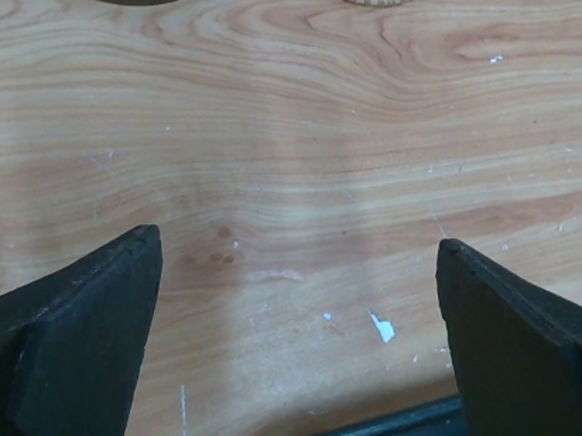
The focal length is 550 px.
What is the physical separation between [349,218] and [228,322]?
0.235 ft

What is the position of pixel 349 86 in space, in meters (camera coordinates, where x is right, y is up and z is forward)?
(0.028, 0.063, 0.262)

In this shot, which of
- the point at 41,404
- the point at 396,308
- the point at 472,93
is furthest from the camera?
the point at 472,93

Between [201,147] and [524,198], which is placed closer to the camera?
[201,147]

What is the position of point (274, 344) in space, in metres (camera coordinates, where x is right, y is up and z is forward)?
(-0.007, -0.053, 0.235)

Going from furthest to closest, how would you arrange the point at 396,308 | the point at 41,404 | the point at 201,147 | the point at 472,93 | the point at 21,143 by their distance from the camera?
the point at 472,93
the point at 396,308
the point at 201,147
the point at 21,143
the point at 41,404

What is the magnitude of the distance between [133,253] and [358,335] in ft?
0.476

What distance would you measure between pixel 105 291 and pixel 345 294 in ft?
0.504

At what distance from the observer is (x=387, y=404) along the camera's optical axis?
0.818 feet

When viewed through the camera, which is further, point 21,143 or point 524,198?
point 524,198

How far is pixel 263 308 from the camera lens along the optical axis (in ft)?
0.773

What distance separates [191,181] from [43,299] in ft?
0.461

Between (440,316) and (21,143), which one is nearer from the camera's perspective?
(21,143)

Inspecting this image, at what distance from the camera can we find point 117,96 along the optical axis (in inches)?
8.86

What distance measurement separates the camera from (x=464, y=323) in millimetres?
123

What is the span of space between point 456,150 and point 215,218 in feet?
0.425

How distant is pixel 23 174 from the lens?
21.0 centimetres

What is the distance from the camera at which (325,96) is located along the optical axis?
0.257m

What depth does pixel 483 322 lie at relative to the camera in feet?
0.360

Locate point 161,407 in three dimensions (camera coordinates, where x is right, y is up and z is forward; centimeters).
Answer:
(-5.0, -7.2, 21.8)

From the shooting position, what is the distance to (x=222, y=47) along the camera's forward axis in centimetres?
24.3

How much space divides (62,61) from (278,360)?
15.1cm

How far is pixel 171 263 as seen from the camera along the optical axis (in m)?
0.225
